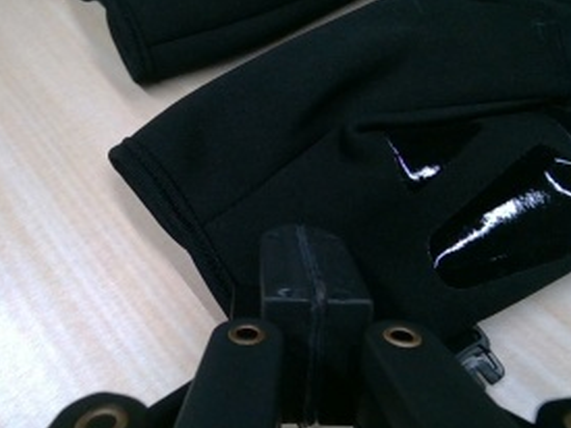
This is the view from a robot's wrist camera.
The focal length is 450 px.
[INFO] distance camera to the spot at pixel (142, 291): 11.5 centimeters
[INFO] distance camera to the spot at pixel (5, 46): 15.1 centimeters
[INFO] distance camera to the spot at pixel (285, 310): 7.2 centimeters
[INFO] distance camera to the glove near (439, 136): 10.7 centimeters
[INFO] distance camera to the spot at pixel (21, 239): 12.0 centimeters
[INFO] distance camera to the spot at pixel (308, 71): 11.2 centimeters
